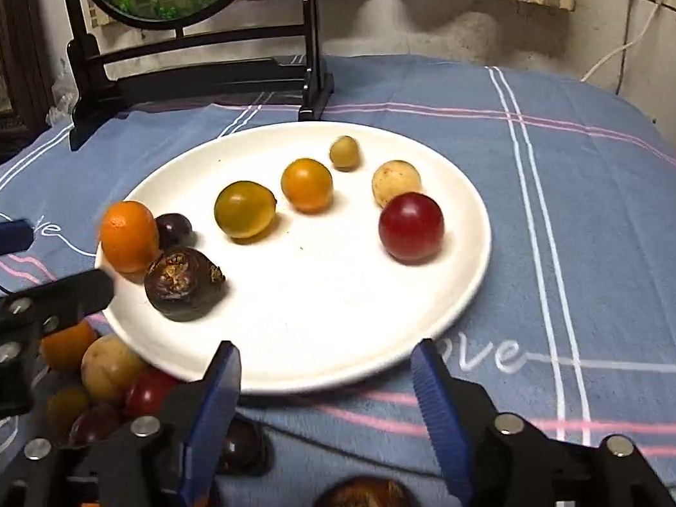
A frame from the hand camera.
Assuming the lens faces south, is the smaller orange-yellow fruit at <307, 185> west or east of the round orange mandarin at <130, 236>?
west
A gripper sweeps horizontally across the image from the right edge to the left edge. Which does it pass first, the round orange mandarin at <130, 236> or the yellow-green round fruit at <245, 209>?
the yellow-green round fruit
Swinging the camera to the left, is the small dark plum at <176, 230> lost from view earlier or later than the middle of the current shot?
later
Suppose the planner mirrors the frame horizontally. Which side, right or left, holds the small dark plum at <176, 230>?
right
